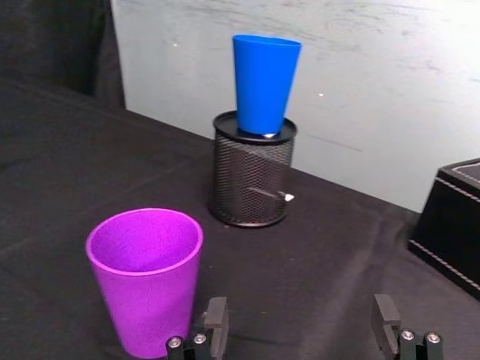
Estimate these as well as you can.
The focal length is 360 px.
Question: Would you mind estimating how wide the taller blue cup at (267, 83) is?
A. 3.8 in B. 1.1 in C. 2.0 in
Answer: C

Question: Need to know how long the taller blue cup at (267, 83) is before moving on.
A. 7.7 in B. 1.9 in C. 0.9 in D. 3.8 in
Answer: D

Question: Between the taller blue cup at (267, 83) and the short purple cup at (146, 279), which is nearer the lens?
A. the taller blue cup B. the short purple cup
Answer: B

